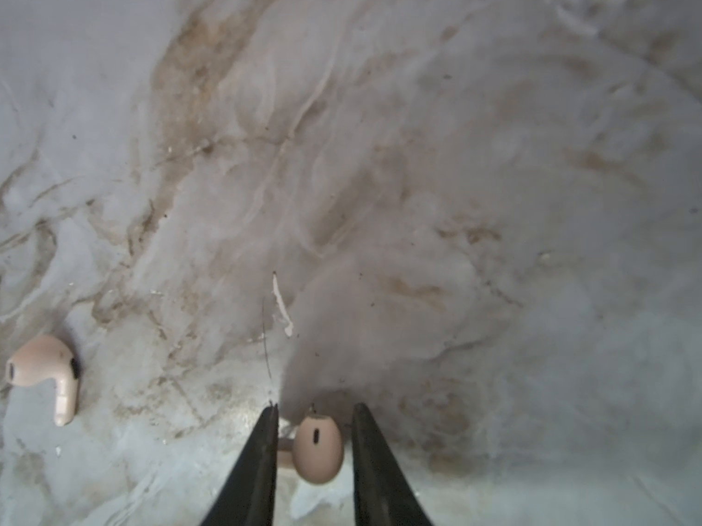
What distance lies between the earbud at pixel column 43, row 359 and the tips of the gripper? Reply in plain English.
The gap is 3.7 inches.
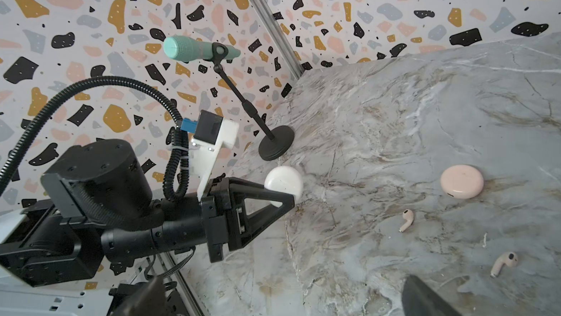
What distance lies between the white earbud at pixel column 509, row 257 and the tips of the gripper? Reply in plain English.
The gap is 12.1 inches.
